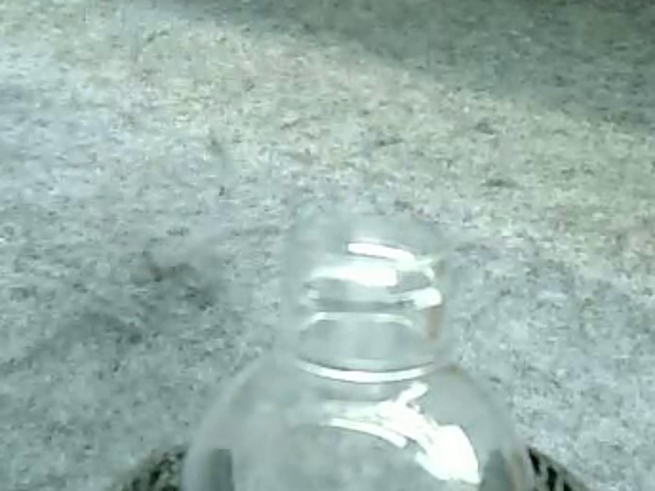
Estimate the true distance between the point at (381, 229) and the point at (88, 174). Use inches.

4 inches

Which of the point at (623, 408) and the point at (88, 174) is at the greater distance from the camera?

the point at (88, 174)

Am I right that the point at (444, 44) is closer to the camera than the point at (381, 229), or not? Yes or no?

no

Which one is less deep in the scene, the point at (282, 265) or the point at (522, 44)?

the point at (282, 265)

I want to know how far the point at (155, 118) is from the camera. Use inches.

12 inches

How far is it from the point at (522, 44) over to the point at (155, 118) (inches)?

5 inches

